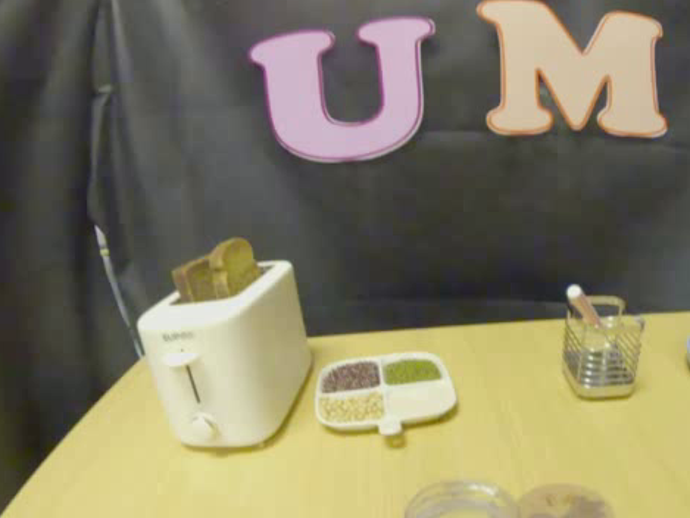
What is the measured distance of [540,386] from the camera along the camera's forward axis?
48.9cm

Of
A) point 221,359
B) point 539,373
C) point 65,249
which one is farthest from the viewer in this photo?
point 65,249

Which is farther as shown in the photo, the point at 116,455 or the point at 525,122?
the point at 525,122

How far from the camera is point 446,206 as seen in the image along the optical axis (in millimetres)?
745

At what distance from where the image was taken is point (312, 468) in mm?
395

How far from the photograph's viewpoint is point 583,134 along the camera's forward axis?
0.695m

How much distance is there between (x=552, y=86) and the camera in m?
0.678

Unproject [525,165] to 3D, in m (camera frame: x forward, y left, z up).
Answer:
(0.717, -0.270, 0.181)

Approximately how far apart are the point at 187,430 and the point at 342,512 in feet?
0.647

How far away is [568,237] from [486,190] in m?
0.165

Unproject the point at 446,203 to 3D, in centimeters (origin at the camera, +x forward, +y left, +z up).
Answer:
(74.4, -15.3, 10.2)

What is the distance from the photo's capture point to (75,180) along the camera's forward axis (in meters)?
0.697

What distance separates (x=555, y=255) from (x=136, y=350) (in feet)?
2.403

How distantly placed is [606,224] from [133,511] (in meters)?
0.802

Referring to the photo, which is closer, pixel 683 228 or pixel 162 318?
pixel 162 318

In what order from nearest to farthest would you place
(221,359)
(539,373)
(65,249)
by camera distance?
(221,359) → (539,373) → (65,249)

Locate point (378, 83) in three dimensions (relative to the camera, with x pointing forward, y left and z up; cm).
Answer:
(71.1, -3.5, 31.9)

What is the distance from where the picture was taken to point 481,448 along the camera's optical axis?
38.8 centimetres

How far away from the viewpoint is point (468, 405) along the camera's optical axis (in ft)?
1.530

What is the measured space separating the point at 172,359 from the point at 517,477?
13.03 inches

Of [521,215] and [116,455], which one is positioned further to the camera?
[521,215]

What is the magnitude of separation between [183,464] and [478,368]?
36.3 cm

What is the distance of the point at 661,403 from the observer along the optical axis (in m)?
0.417
